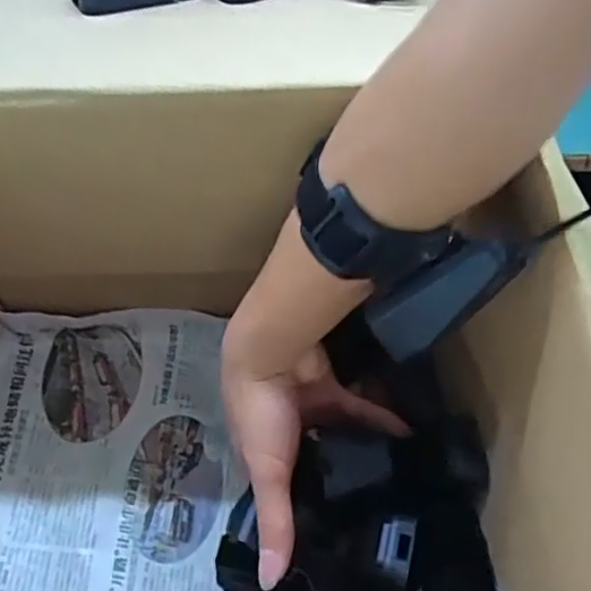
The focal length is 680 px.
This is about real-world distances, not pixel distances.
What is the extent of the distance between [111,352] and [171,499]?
0.415ft

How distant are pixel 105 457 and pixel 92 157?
0.243 metres

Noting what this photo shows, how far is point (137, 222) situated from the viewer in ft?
1.305

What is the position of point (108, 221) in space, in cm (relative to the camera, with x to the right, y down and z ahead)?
(-11.1, -4.4, 39.9)

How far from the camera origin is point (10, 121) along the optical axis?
324 millimetres

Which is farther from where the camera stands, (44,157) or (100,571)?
(100,571)

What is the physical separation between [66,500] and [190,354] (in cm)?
14.0

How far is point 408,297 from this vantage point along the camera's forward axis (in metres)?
0.305

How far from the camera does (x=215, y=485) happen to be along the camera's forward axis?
493mm

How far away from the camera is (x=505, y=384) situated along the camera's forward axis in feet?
1.236

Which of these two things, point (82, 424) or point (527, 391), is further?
point (82, 424)

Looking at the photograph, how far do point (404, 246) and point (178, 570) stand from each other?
0.984ft

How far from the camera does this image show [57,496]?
18.92 inches

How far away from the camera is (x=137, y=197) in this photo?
14.91 inches

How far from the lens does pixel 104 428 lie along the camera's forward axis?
0.506m

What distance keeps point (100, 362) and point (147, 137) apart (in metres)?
0.249

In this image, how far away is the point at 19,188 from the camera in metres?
0.369

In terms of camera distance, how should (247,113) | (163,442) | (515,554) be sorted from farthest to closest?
(163,442) > (515,554) > (247,113)

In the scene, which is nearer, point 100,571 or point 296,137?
point 296,137

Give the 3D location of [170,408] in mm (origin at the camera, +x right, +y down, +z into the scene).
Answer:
(-96, 86, 516)

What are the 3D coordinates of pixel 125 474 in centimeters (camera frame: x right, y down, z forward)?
(-12.5, 13.1, 49.2)

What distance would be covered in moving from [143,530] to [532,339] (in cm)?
30.1

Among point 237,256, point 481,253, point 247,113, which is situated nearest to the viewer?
point 481,253
